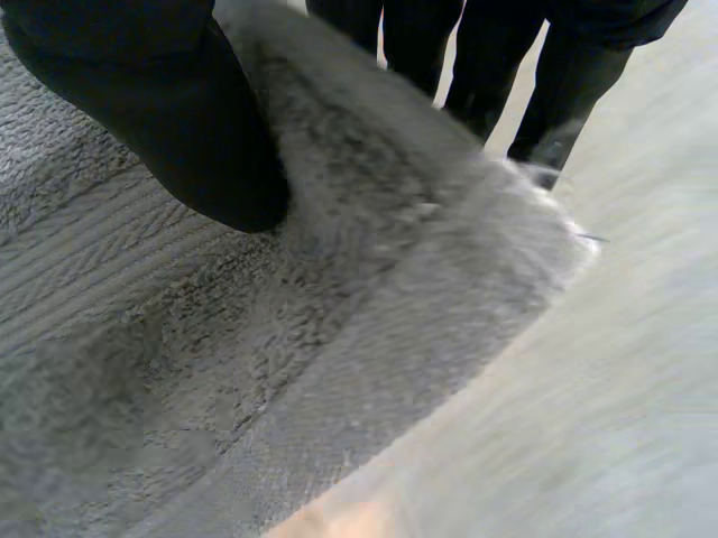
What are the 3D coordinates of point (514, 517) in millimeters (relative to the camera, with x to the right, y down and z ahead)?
(213, 337, 586)

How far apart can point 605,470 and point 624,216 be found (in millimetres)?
321

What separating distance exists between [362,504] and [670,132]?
614 mm

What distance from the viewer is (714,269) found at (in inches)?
20.06

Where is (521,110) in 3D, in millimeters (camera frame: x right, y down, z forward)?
(196, -184, 520)

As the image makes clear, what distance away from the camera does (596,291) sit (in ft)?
1.752

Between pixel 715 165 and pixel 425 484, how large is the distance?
20.83 inches

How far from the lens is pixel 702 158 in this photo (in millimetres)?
498

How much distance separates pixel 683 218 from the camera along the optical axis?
508 millimetres

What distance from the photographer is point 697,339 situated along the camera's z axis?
52.1 centimetres

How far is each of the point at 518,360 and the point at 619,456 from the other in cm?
17.5

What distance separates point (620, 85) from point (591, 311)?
0.265 meters

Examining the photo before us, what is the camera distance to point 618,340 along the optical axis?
1.759ft

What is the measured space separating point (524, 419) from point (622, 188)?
0.309m

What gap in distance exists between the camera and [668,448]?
21.30 inches

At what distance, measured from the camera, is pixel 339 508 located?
0.581 metres

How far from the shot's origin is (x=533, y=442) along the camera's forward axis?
56.9 cm

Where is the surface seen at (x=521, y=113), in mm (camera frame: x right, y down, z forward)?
(196, -180, 521)
